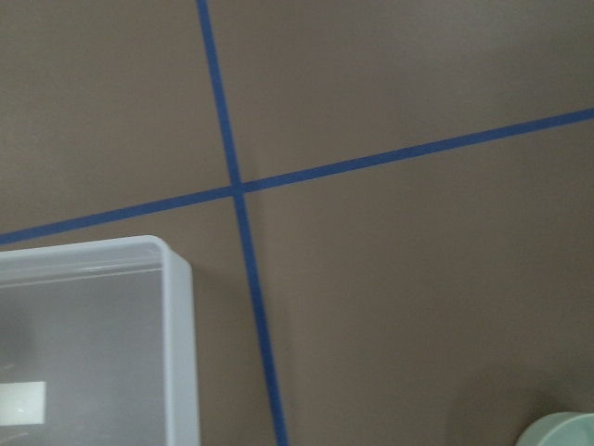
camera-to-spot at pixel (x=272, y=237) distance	38.6 centimetres
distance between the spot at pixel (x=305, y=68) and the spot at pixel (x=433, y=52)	12.4 centimetres
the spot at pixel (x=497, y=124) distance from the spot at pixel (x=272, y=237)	23.5 centimetres
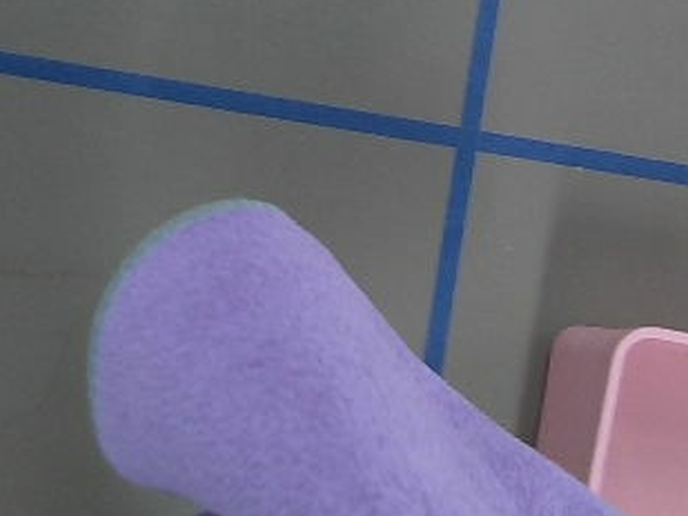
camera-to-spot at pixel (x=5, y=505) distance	47.4 centimetres
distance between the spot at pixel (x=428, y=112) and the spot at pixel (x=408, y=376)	28.3 centimetres
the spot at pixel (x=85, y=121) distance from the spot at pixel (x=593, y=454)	26.3 centimetres
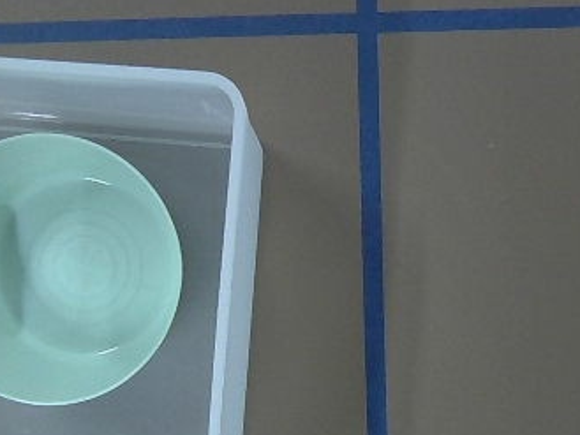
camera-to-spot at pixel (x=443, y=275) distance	39.1 centimetres
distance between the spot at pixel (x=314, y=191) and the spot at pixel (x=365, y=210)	2.6 centimetres
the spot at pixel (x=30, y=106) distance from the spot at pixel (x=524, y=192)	23.2 centimetres
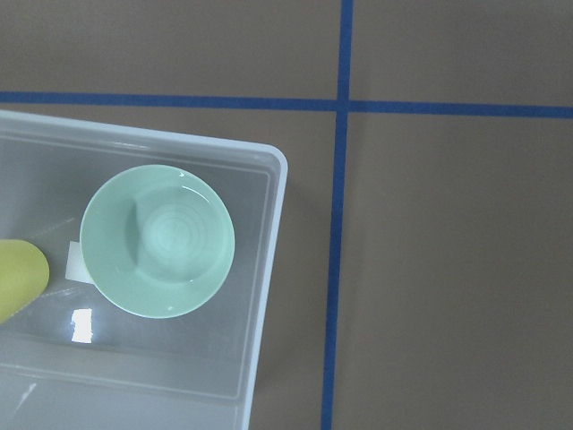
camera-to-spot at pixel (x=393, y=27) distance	34.2 centimetres
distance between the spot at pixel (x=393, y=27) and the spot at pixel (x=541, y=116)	14.4 centimetres
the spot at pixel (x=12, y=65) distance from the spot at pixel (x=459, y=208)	39.8 centimetres
